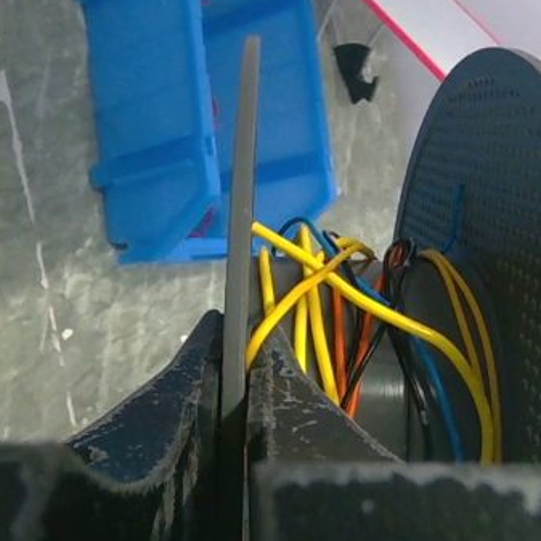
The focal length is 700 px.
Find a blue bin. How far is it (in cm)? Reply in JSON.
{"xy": [159, 105], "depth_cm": 45.5}
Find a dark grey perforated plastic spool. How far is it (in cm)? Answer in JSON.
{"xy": [504, 148], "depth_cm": 16.0}
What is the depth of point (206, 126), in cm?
43.1
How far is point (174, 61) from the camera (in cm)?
44.4
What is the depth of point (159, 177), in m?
0.453
